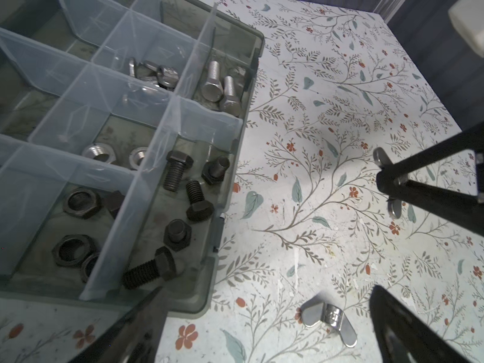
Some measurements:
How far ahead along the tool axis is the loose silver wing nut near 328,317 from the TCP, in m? 0.057 m in the pointing direction.
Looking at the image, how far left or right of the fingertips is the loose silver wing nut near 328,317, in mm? It comes to 58 mm to the right.
